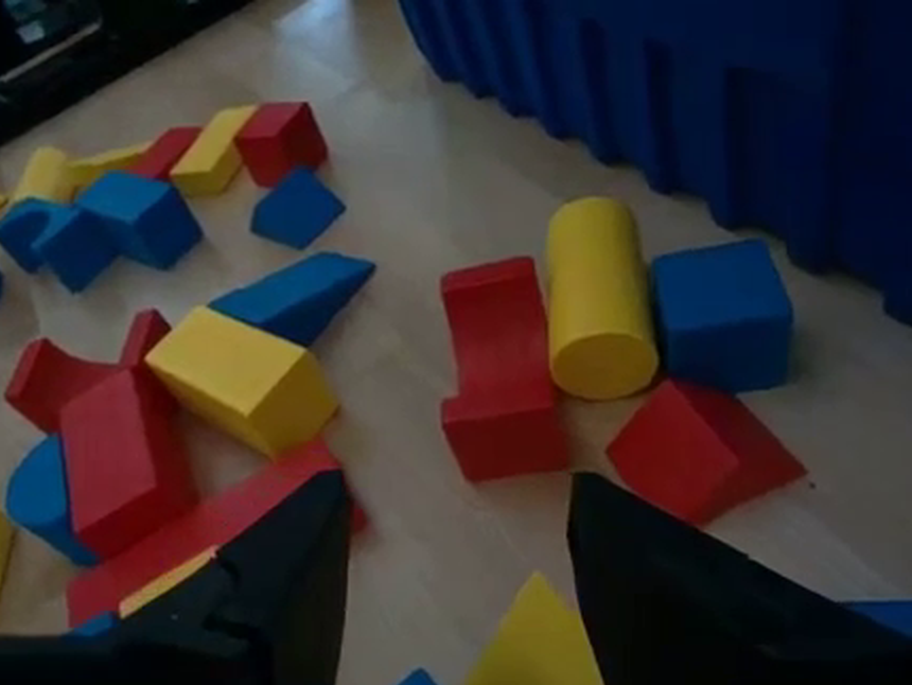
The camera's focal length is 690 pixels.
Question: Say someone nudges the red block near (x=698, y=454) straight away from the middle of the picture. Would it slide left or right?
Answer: Right

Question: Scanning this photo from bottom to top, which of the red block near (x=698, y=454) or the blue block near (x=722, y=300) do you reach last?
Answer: The blue block

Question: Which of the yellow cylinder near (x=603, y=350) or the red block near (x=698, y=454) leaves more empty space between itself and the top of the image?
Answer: The red block

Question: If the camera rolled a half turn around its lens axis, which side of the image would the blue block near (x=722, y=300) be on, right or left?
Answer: Left

